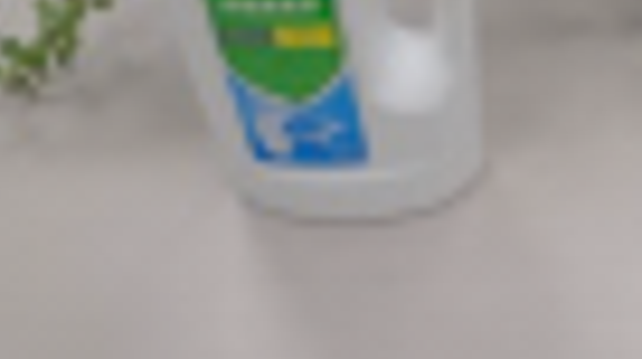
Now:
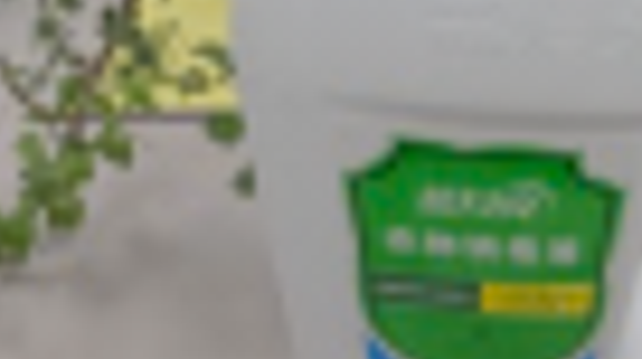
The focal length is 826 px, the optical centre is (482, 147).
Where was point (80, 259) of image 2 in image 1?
[79, 83]
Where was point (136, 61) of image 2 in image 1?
out of view
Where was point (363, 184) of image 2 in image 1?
out of view
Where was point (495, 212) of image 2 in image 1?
out of view
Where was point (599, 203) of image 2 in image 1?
out of view
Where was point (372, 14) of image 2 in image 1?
out of view
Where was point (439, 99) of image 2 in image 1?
out of view
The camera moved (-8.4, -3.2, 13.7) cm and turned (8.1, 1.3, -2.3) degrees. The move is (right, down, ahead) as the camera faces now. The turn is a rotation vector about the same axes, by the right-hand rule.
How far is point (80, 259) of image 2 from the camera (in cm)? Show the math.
Match in image 1: (79, 83)
Lens distortion: too large to triangulate
Depth: about 32.3 cm
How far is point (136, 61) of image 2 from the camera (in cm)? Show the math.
Match in image 1: out of view, so can't triangulate
Depth: about 28.9 cm
